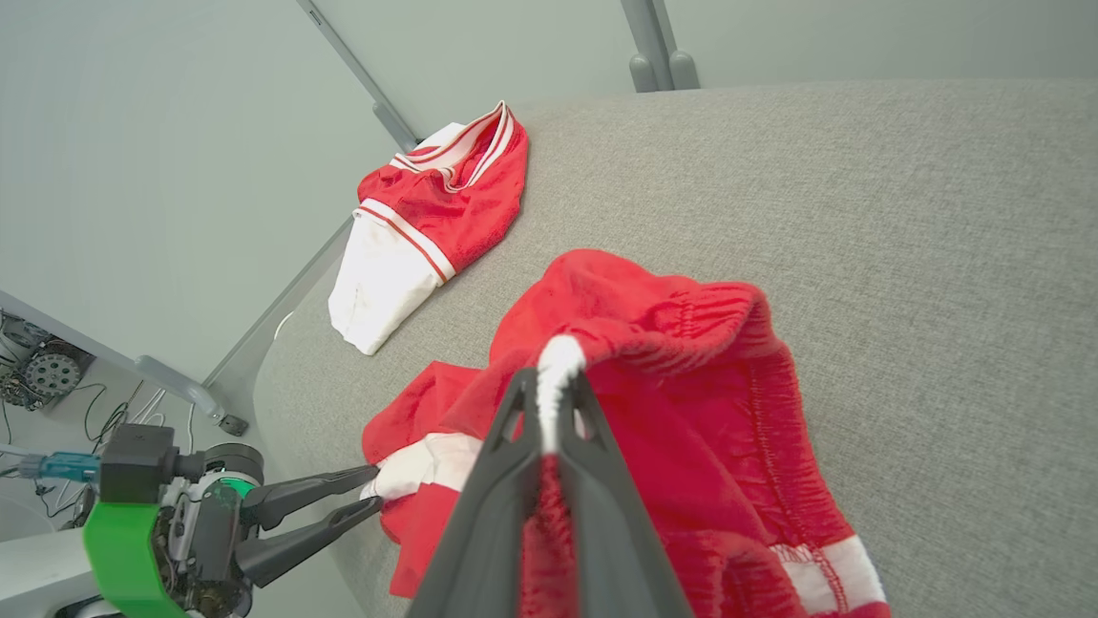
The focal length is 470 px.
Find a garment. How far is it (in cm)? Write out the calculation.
Position in the image: (437, 208)
Edges: (329, 301), (522, 128)
Size in the image = sqrt((522 - 329)**2 + (301 - 128)**2) = 259 px
Physical size ~ 22.5 cm
Distance = focal length * physical size / size in the image = 470 * 22.5 / 259 = 40.8 cm
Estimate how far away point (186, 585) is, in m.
0.243
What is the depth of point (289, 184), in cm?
105.5
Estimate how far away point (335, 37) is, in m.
1.013
